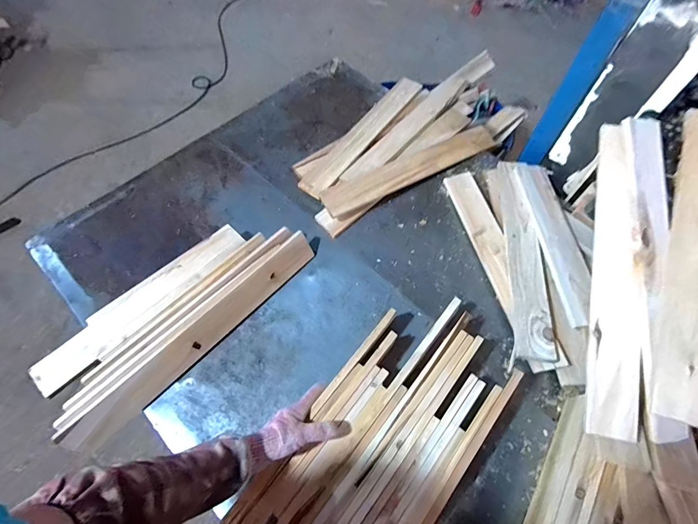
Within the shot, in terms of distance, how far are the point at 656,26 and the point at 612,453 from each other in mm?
689

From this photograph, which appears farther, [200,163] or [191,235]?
[200,163]

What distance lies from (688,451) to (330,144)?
3.015 feet

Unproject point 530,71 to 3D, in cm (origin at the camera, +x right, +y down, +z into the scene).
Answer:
(117.3, -123.1, 240.2)

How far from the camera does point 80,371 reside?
659 mm

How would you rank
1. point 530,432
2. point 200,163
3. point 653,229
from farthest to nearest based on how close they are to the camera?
point 200,163 → point 530,432 → point 653,229

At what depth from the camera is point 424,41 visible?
2348 mm

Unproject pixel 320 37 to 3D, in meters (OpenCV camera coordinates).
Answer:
(-0.168, -1.328, 2.200)

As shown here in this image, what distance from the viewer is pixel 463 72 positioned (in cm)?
137.1

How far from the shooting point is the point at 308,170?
3.065 feet

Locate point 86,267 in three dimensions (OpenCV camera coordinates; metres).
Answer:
(-0.587, 0.013, 0.829)

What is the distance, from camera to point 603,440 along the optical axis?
575 mm

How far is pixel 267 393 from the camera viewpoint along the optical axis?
0.70 metres

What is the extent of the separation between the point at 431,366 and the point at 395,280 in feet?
0.71

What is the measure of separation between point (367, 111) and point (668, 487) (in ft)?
3.25

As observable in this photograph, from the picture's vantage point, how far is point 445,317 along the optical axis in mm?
698

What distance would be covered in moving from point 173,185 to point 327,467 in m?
0.75

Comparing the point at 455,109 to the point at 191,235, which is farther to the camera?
the point at 455,109

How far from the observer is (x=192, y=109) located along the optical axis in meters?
1.98

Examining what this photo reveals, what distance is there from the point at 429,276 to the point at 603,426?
0.40m

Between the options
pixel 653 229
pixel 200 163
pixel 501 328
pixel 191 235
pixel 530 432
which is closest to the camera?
pixel 653 229

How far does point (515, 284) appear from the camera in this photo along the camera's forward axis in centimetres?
76.2

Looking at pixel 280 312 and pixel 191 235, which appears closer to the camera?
pixel 280 312
